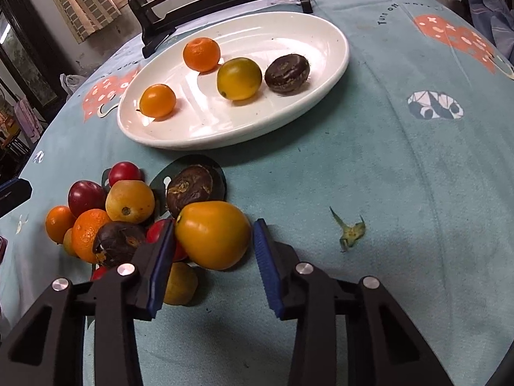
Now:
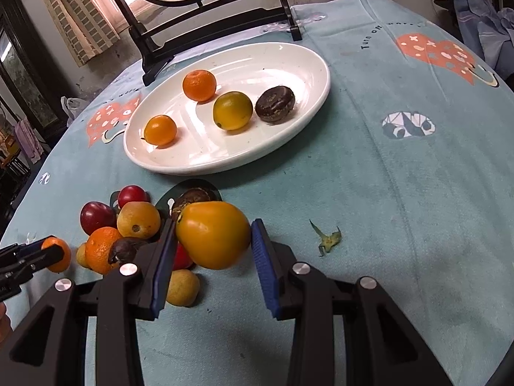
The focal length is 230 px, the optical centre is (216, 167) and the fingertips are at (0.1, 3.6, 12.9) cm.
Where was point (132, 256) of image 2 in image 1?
[120, 246]
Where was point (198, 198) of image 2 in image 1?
[198, 178]
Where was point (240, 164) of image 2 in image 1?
[247, 138]
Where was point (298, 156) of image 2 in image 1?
[314, 131]
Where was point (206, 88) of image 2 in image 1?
[209, 57]
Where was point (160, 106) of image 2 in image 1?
[159, 76]
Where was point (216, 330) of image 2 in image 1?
[215, 331]
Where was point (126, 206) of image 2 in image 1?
[116, 185]
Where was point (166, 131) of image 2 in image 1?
[163, 102]
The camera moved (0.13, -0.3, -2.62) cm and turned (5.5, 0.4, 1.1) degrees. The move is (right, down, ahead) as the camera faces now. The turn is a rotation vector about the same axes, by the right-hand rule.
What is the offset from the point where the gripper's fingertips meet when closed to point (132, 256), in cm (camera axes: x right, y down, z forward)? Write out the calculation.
In image 1: (120, 246)
Lens distortion: too large to triangulate
Depth by eye ≈ 14.3 cm
Right of the camera ≈ -5.8 cm
Down from the camera ≈ 6.2 cm
From the fingertips = (right, down, depth) − fingertips = (-5.8, 6.2, 14.3) − (0.1, 3.6, 12.9) = (-5.9, 2.6, 1.4) cm
Between the fingers? no
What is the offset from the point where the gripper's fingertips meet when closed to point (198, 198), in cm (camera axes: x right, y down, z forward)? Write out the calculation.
In image 1: (198, 178)
Lens distortion: small
With the camera's turn undone = (198, 178) rotated by (-5.5, -0.4, -1.1) degrees = (197, 201)
Disparity in y = 201 − 198 = 3 px, too small to triangulate
Depth by eye ≈ 17.3 cm
Right of the camera = (x − centre x) × depth ÷ focal length = (198 − 216) × 17.3 ÷ 230 = -1.4 cm
Down from the camera = (y − centre y) × depth ÷ focal length = (198 − 167) × 17.3 ÷ 230 = 2.3 cm
From the fingertips = (right, down, depth) − fingertips = (-1.4, 2.3, 17.3) − (0.1, 3.6, 12.9) = (-1.5, -1.3, 4.4) cm
Between the fingers? no
